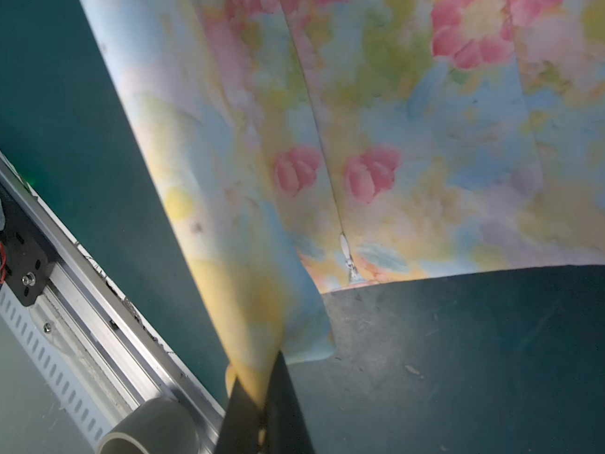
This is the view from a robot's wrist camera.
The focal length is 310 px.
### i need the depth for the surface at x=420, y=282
The camera is 20.2 centimetres from the surface at x=420, y=282.

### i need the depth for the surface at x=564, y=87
The camera is 17.2 centimetres from the surface at x=564, y=87.

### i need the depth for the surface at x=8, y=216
The camera is 28.3 centimetres from the surface at x=8, y=216.

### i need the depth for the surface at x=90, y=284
The camera is 27.4 centimetres from the surface at x=90, y=284.

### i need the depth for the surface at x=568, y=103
The camera is 17.3 centimetres from the surface at x=568, y=103.

